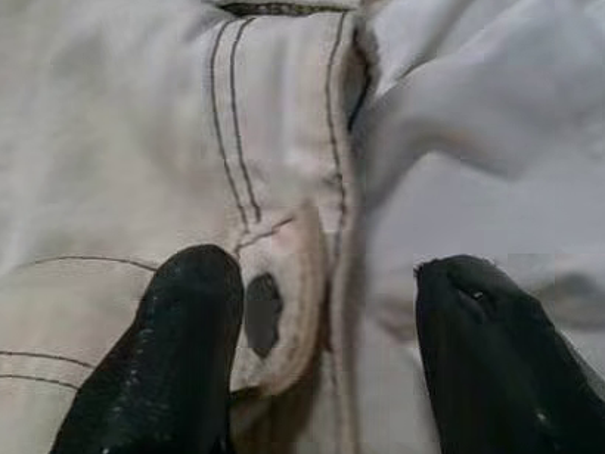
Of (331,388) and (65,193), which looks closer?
(331,388)

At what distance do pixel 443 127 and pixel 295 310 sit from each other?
0.057m

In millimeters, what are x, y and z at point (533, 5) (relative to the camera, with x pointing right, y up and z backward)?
(53, 51, -138)

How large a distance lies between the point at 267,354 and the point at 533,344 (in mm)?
48

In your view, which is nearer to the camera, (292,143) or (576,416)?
(576,416)

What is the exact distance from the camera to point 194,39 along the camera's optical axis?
146 millimetres

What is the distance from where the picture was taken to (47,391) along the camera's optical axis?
0.105 meters

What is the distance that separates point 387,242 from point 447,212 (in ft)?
0.050

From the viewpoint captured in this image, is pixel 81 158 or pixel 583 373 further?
pixel 81 158

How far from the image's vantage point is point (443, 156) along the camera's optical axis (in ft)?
0.446

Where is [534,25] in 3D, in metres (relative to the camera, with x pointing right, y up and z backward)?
(0.052, 0.045, -0.135)

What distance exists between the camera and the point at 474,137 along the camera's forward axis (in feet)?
0.441

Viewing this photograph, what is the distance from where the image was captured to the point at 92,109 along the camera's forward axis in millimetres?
166

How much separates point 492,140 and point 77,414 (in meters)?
0.105

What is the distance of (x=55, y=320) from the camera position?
0.391 ft

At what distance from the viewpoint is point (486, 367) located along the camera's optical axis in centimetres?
7.3

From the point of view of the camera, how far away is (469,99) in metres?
0.133

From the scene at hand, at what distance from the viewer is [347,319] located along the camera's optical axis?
111mm

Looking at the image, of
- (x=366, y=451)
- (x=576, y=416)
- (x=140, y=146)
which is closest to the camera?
(x=576, y=416)

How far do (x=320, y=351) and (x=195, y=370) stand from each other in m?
0.042

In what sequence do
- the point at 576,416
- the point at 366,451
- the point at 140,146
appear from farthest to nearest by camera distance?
the point at 140,146 → the point at 366,451 → the point at 576,416

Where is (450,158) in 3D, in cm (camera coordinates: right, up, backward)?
(3.3, 1.5, -13.6)

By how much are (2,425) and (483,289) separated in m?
0.086
